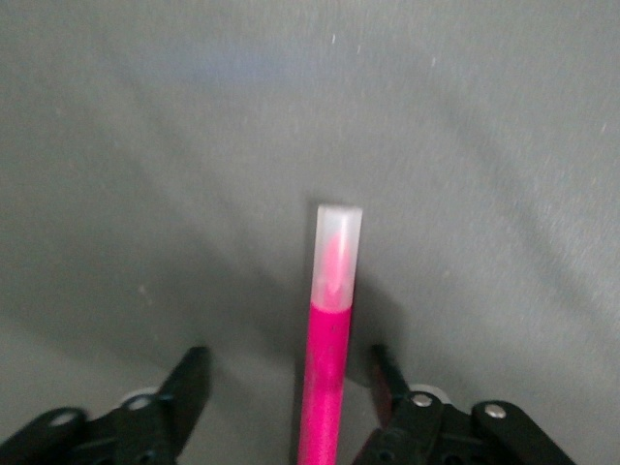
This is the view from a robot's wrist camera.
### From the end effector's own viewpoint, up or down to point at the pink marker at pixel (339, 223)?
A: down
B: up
B

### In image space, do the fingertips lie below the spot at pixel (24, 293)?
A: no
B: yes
B

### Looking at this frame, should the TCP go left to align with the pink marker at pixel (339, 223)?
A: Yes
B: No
B

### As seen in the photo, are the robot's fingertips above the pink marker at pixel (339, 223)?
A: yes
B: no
B

